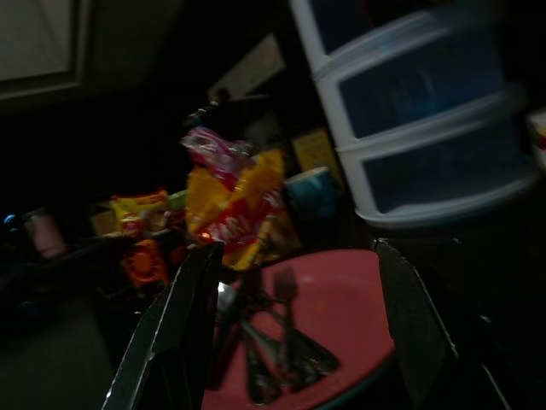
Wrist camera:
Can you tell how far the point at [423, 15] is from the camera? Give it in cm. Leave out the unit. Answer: 35.1
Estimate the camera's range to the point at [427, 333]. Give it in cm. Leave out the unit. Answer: 7.3
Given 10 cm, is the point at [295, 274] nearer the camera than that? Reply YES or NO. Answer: NO.
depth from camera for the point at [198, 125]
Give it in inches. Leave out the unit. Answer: 24.2
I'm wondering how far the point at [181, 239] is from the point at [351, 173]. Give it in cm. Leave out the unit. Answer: 28.1
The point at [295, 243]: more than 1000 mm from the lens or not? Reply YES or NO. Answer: NO.
